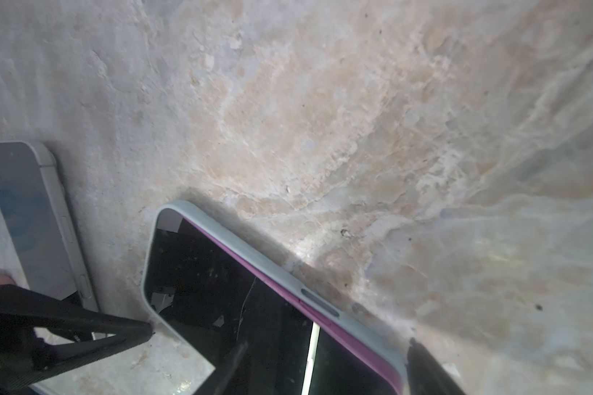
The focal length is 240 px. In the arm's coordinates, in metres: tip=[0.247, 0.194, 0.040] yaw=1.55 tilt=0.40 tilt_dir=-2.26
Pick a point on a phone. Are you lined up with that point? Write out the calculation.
Phone: at (326, 370)
Spot straight below the gripper: (337, 332)
Error right in the image ≈ -0.005 m
Error up in the image ≈ -0.020 m
Image right, in the arm's axes = (cos(yaw), sin(yaw)) = (cos(1.55), sin(1.55)) = (0.021, 1.000)
Image up, in the arm's axes = (-sin(yaw), cos(yaw)) = (-1.000, 0.021)
Move = error right × image right + error up × image up = -0.005 × (0.021, 1.000) + (-0.020) × (-1.000, 0.021) = (0.020, -0.005) m
Target = tip + move = (0.247, 0.194) + (0.020, -0.005) = (0.267, 0.189) m
Length of the move = √(0.020² + (-0.005)²) = 0.021 m
Lined up (within 0.02 m)? 0.021 ≥ 0.02, so no
